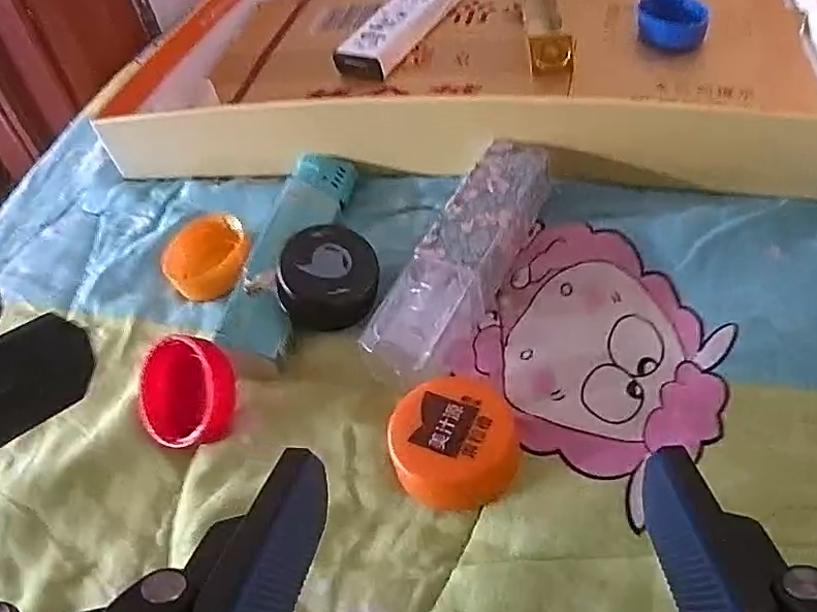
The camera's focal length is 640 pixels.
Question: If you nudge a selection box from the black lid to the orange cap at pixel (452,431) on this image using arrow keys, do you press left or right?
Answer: right

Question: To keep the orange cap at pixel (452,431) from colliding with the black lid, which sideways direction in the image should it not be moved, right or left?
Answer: left

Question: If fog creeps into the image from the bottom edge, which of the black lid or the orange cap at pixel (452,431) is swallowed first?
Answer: the orange cap

